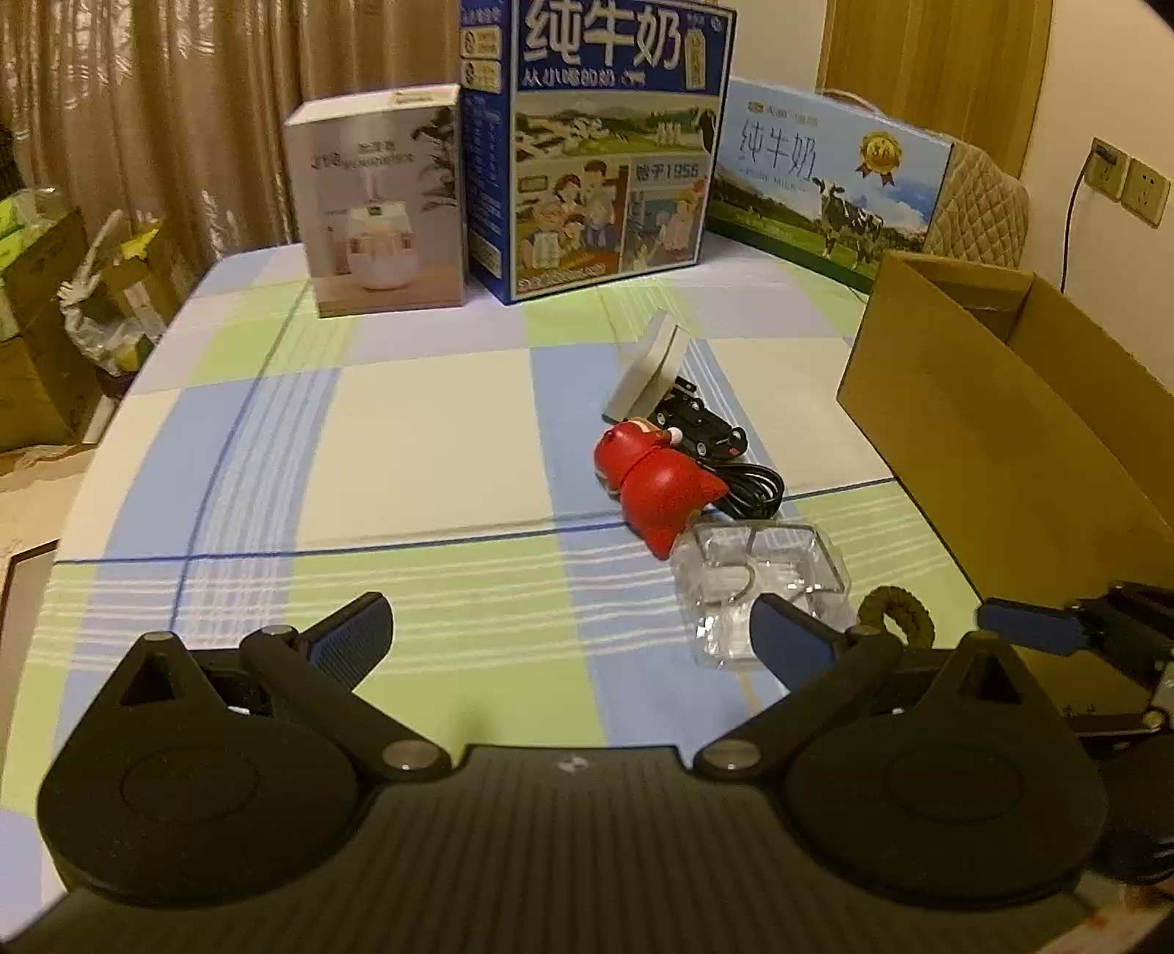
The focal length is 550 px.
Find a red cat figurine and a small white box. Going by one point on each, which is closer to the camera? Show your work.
Red cat figurine: at (662, 485), depth ≈ 27.8 cm
Small white box: at (373, 160), depth ≈ 35.3 cm
Depths: 27.8 < 35.3
Answer: red cat figurine
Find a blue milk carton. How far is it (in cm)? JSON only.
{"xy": [588, 104], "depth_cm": 36.8}
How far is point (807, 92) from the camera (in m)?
0.473
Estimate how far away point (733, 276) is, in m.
0.541
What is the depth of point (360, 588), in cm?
26.3
